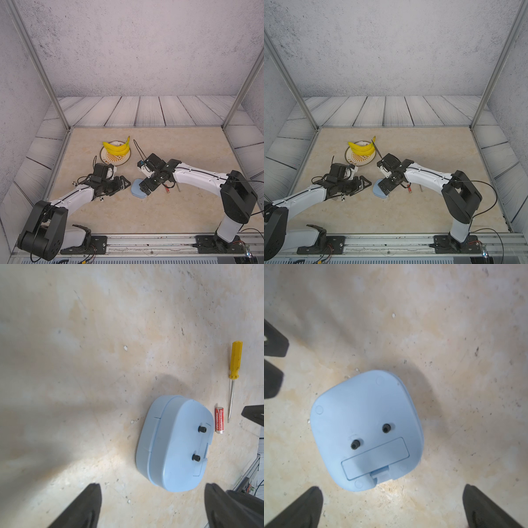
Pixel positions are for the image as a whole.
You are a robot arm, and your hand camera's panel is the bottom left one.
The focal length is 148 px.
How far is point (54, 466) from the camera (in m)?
0.100
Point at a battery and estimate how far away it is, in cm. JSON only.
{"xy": [220, 420], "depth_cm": 27.1}
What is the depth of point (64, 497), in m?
0.107
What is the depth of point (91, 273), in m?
0.102
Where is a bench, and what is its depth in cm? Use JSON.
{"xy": [46, 378], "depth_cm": 9.2}
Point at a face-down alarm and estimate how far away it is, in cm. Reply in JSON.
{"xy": [174, 444], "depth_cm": 13.5}
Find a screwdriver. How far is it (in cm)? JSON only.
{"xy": [235, 361], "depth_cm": 28.7}
